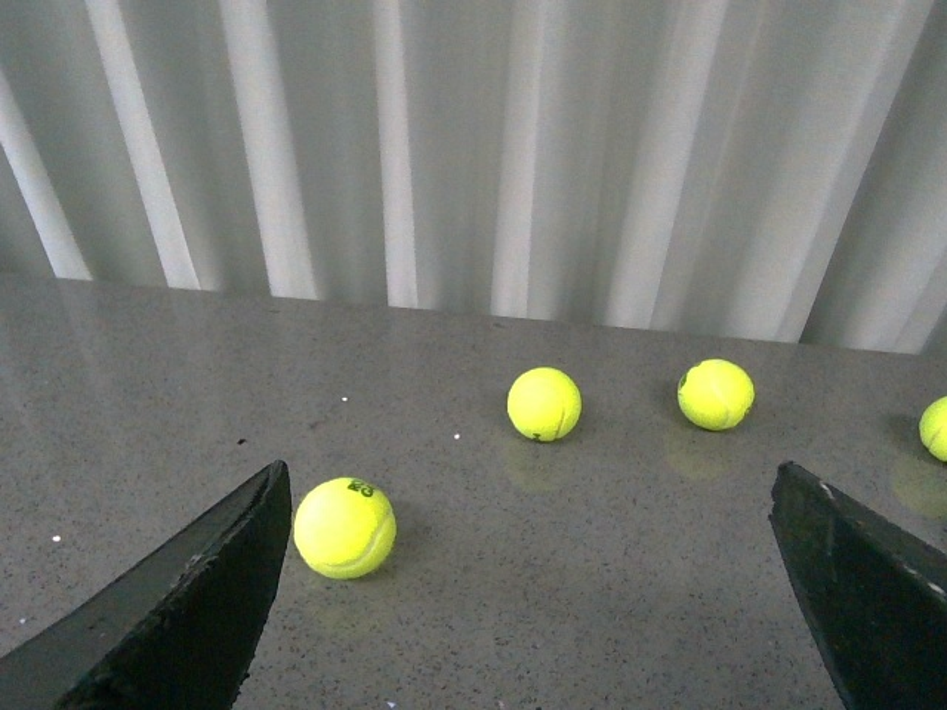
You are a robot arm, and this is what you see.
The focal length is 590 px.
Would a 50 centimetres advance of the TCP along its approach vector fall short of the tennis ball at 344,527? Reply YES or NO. NO
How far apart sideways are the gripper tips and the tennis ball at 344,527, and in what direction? Estimate: 0.092 metres left.
